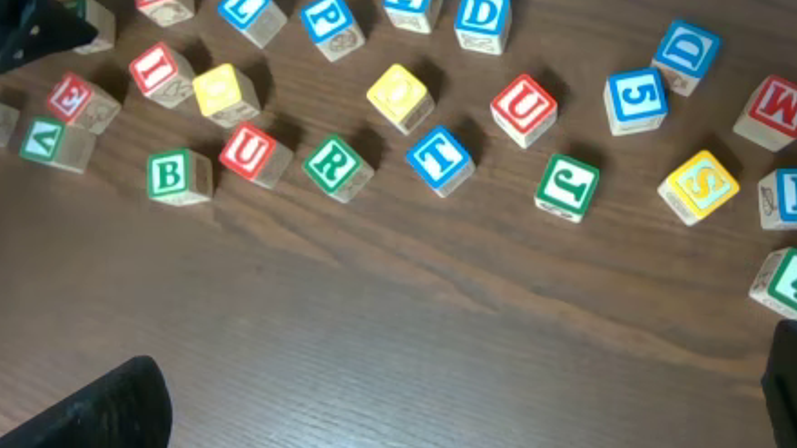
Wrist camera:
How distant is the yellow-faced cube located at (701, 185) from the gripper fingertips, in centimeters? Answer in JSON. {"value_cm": 27.8}
